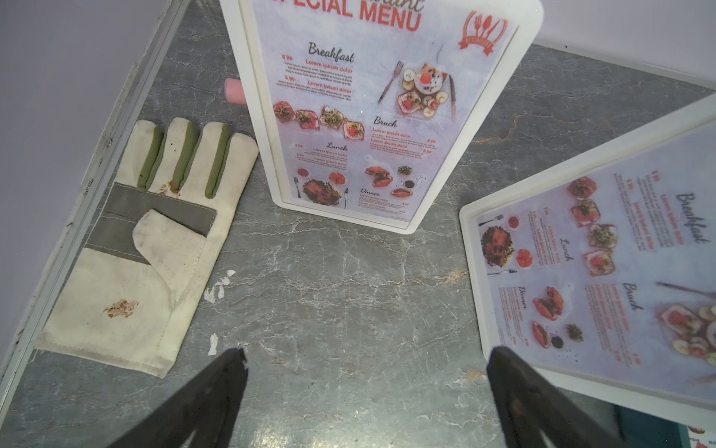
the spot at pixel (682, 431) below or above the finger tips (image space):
below
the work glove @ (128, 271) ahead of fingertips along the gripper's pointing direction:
15.3 cm
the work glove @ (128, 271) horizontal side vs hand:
left
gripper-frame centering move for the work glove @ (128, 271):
left: 24.6 cm and down: 7.8 cm
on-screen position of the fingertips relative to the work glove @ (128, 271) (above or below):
below
